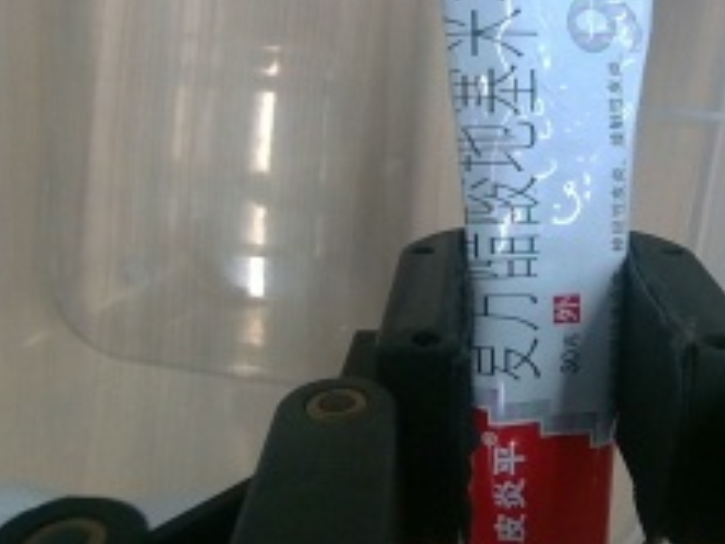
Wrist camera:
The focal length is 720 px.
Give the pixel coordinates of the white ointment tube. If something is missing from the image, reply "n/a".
<551, 123>
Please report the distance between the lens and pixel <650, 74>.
19.6 cm.
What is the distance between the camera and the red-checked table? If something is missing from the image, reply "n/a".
n/a
